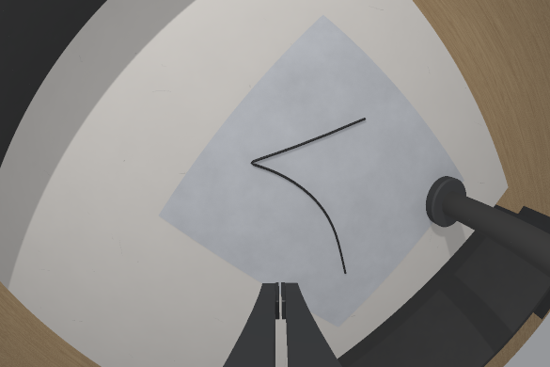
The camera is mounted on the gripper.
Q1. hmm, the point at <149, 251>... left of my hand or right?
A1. Should be left.

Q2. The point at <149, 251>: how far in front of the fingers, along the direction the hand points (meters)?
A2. Close to 0.240 m.

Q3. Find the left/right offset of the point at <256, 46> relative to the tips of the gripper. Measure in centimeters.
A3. 2.9 cm left to line up with the point at <256, 46>.

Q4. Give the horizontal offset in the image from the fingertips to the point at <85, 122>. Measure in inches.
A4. 10.7 in left, more or less.

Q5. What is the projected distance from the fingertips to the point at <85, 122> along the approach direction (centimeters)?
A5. Approx. 21.8 cm.

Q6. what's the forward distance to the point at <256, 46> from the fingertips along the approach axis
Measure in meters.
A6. 0.249 m in the pointing direction.

